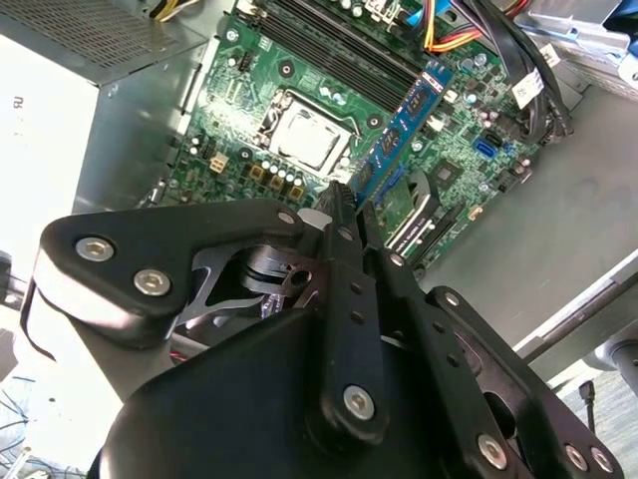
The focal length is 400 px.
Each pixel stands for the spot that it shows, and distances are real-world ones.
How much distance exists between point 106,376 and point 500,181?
1.009ft

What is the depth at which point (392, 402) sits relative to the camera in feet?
0.26

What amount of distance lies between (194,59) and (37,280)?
247 mm

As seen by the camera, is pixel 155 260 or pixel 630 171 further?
pixel 630 171

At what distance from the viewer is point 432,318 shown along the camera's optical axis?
0.10 metres

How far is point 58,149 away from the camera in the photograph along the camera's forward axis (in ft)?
0.57

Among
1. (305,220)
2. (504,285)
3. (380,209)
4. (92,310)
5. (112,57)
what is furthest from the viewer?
(380,209)

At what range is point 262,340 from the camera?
0.253 feet

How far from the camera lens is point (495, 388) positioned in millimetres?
100

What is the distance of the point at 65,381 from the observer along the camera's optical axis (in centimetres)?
7.6

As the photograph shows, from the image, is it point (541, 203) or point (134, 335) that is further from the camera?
point (541, 203)

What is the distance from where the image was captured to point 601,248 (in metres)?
0.22

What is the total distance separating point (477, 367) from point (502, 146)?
241mm

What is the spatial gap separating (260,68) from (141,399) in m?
0.27

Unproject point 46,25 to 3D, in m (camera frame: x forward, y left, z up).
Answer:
(0.176, 0.122, 0.095)

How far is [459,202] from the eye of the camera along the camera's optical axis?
330 mm

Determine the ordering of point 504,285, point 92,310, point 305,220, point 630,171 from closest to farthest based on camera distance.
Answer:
1. point 92,310
2. point 305,220
3. point 630,171
4. point 504,285

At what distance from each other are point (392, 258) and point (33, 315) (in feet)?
0.32

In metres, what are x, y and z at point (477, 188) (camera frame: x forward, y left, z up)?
(0.322, -0.130, 0.039)

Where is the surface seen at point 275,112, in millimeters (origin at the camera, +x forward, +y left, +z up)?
(298, 32, 93)

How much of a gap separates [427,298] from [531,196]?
0.21 metres

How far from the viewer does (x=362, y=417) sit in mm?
64

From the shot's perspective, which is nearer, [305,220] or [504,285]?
[305,220]
